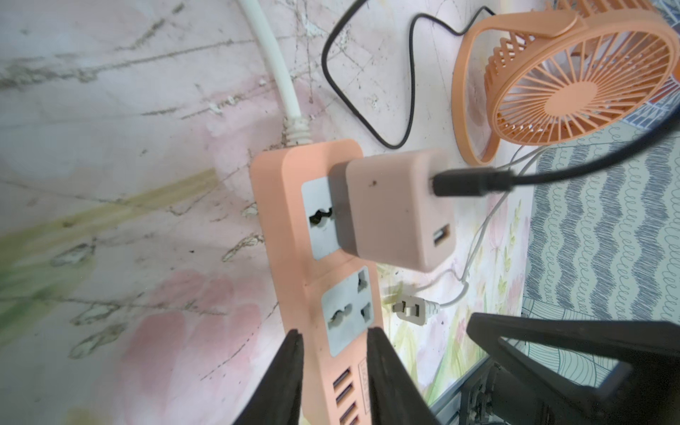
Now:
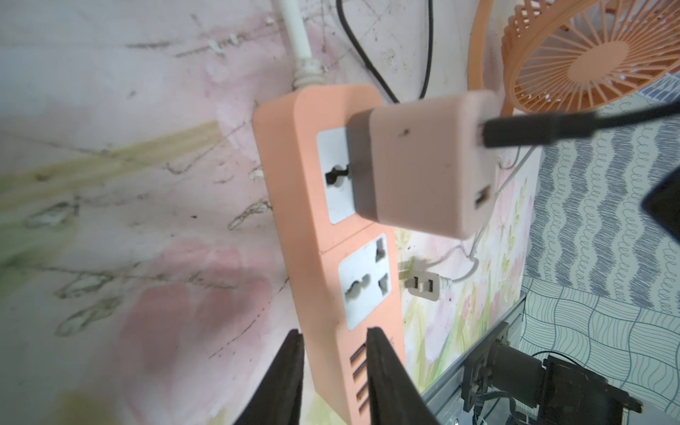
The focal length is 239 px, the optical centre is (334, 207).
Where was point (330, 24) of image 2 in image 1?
[317, 79]
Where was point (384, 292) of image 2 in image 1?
[366, 320]
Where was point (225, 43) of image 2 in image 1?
[223, 104]
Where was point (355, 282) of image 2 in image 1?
[338, 311]
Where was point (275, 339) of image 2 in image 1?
[263, 361]
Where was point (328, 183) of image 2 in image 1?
[313, 224]
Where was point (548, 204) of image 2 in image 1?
[546, 225]
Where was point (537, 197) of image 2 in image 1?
[534, 218]
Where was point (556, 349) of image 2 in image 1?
[562, 375]
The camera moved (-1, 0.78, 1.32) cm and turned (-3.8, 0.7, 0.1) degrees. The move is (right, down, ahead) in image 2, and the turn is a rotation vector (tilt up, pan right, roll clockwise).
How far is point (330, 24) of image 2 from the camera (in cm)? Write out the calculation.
Same point in image 1: (317, 79)
Lens distortion: small, but non-square pixels can throw off triangulation
Estimated depth ≈ 12.0 cm
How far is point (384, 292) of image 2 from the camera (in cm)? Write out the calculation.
Same point in image 1: (366, 320)
Lens distortion: small
Without the rotation = (366, 320) rotated by (3.8, -0.7, -0.1) degrees = (362, 301)
Parallax in x = 362 - 384 = -22 px
Pixels from centre = 362 - 334 = 28 px
Depth = (focal length · move right - pixels from centre · move ahead) / parallax = (239 · (-1) - 28 · 1.32) / (-22) = (-239 - 36.96) / (-22) = -275.96 / (-22) = 12.5 cm
